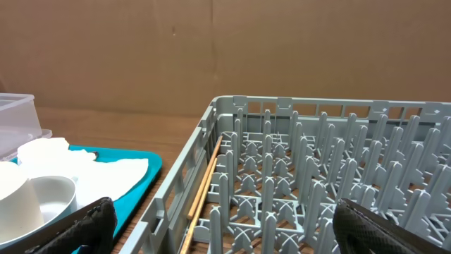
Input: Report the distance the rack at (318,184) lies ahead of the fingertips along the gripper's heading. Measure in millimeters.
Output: 132 mm more.
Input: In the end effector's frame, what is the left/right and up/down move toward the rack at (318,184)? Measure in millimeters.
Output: Move 104 mm to the right and 93 mm down.
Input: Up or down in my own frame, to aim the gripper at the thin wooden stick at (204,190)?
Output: You'd move down.
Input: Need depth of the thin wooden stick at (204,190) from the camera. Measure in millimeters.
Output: That's 343 mm.
